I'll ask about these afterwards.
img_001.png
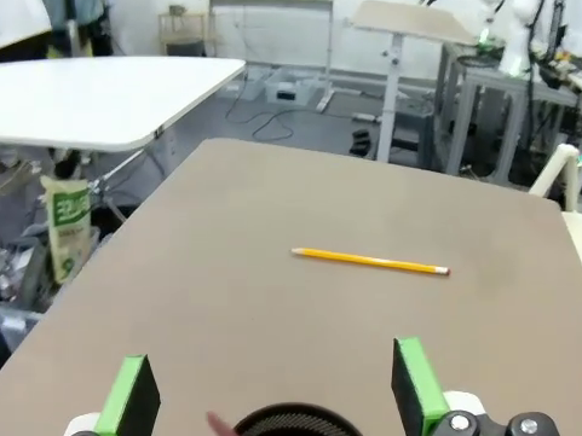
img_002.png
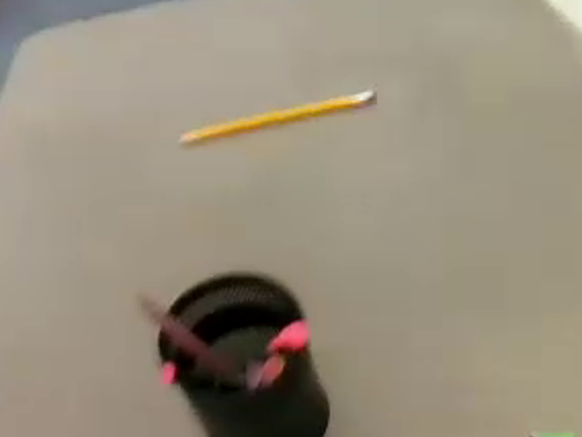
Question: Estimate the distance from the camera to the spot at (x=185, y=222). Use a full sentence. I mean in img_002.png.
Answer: The spot at (x=185, y=222) lies at roughly 0.60 m from the camera.

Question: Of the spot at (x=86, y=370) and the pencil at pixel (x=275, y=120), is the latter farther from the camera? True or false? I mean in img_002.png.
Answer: true

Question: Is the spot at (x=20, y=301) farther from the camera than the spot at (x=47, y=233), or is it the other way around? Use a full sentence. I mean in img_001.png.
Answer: Of the spot at (x=20, y=301) and the spot at (x=47, y=233), the one farther from the camera is the spot at (x=47, y=233).

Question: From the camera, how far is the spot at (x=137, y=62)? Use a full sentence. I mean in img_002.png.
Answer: The z-distance from the camera to the spot at (x=137, y=62) is 0.77 m.

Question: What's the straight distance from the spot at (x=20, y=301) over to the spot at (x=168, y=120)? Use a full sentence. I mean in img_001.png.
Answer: A string stretched from the spot at (x=20, y=301) to the spot at (x=168, y=120) would measure 1.01 m.

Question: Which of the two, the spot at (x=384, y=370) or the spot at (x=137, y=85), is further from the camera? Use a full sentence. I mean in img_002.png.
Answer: Between the spot at (x=384, y=370) and the spot at (x=137, y=85), the one lying at greater depth is the spot at (x=137, y=85).

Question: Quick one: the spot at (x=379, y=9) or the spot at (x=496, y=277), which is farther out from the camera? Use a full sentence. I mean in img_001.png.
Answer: Of the two, the spot at (x=496, y=277) and the spot at (x=379, y=9), the farther is the spot at (x=379, y=9).

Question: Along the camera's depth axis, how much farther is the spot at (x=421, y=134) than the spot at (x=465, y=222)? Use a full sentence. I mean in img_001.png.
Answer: The additional distance from the camera to the spot at (x=421, y=134), beyond the spot at (x=465, y=222), is 1.76 m.

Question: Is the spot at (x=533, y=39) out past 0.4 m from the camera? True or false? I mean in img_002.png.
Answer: true

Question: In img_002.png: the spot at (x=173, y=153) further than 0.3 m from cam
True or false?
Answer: true

